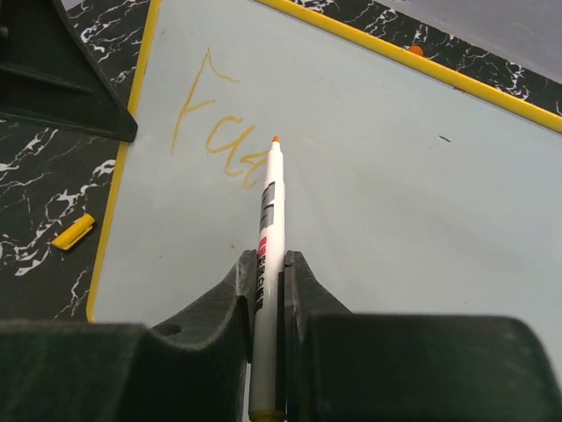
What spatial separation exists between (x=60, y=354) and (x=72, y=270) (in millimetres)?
377

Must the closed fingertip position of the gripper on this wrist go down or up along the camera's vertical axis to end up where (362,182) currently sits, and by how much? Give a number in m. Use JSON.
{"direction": "up", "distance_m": 0.034}

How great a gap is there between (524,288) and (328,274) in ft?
0.311

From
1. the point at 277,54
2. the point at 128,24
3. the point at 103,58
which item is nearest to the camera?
the point at 277,54

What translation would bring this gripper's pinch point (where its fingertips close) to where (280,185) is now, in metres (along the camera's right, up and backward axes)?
(0.003, 0.030, -0.019)

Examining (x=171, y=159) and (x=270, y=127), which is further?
(x=171, y=159)

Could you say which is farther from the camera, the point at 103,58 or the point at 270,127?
the point at 103,58

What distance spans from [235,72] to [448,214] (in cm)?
13.1

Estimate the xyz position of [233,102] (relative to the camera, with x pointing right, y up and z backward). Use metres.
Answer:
(-0.026, 0.060, -0.211)

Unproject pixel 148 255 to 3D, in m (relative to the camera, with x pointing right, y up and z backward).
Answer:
(-0.090, -0.030, -0.263)

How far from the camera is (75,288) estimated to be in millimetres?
354

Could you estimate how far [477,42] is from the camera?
0.588 meters

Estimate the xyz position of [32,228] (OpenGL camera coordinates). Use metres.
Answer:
(-0.246, -0.017, -0.382)

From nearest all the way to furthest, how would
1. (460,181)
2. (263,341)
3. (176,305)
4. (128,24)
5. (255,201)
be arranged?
1. (263,341)
2. (460,181)
3. (255,201)
4. (176,305)
5. (128,24)

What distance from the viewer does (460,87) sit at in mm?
164

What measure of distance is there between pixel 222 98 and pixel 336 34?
7.1 centimetres

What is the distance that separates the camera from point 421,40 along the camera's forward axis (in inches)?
22.87

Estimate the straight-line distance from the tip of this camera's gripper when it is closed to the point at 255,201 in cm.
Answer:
7.5

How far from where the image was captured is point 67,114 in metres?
0.211

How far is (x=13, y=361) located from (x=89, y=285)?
1.195 ft

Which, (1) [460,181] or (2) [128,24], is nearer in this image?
(1) [460,181]

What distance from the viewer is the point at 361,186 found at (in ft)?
0.627

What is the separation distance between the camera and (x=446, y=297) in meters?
0.187

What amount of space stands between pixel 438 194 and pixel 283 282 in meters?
0.102

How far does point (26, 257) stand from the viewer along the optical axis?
0.366 meters

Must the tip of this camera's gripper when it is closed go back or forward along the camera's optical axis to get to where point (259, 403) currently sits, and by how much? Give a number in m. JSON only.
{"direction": "back", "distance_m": 0.059}

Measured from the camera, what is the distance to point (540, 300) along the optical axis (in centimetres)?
17.1
